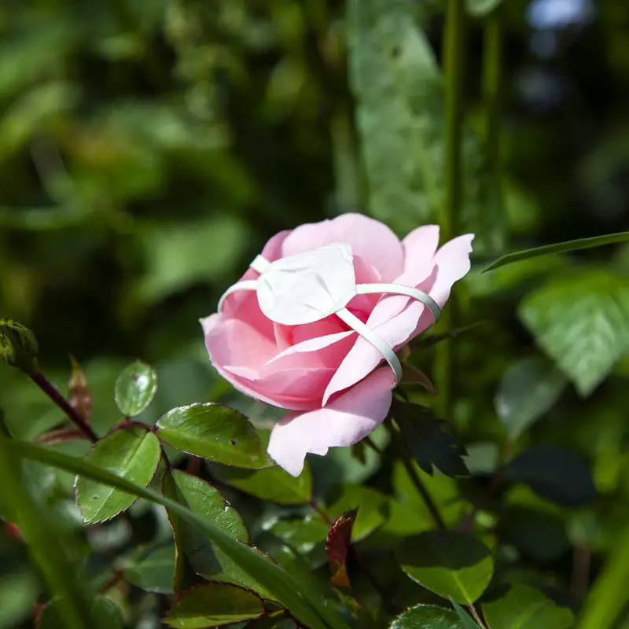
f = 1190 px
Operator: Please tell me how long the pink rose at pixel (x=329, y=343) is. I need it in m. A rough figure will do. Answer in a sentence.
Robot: Measured along its longest side, the pink rose at pixel (x=329, y=343) is about 0.09 m.
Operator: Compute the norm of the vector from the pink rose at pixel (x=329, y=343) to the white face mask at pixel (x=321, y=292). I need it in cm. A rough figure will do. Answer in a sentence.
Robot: The distance separating the pink rose at pixel (x=329, y=343) and the white face mask at pixel (x=321, y=292) is roughly 2 cm.
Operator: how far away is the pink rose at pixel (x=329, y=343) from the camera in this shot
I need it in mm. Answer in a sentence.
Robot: The z-distance from the camera to the pink rose at pixel (x=329, y=343) is 349 mm.
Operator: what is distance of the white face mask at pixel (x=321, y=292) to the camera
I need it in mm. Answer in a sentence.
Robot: The white face mask at pixel (x=321, y=292) lies at roughly 357 mm from the camera.
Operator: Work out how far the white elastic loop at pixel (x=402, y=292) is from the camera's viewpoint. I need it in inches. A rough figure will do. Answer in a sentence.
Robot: Looking through the camera, the white elastic loop at pixel (x=402, y=292) is about 14 in away.
